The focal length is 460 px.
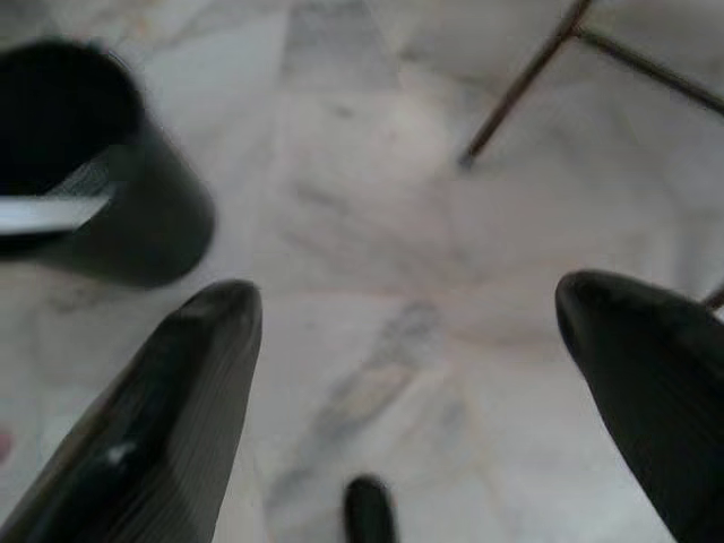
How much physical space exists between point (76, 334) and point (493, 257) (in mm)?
740

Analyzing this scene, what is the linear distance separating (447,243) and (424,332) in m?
0.161

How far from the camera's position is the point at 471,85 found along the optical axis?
852 millimetres

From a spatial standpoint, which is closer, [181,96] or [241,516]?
[241,516]

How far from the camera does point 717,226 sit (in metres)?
0.801

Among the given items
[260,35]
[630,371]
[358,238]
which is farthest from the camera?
[260,35]

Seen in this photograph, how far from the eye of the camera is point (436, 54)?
87.3 centimetres

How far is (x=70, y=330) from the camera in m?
0.819

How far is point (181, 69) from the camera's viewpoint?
0.892 m

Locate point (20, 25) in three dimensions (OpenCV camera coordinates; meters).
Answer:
(-0.679, -0.491, 0.940)

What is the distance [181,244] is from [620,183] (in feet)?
2.501

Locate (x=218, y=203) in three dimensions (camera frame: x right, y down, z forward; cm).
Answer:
(-24.6, -11.5, 81.8)

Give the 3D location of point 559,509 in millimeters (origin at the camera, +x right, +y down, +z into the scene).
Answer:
(278, 333, 632)

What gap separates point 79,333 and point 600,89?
41.10 inches

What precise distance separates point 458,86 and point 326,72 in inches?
9.92

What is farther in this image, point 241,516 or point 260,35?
point 260,35

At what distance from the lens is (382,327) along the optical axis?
716 mm

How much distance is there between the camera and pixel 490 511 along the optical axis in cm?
63.1

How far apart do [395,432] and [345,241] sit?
31.6 centimetres

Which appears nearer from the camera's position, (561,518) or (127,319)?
(561,518)

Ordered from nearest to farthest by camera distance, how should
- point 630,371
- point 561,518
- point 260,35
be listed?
1. point 630,371
2. point 561,518
3. point 260,35

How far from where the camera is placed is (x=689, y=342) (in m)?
0.063

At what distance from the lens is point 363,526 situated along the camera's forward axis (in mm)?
628
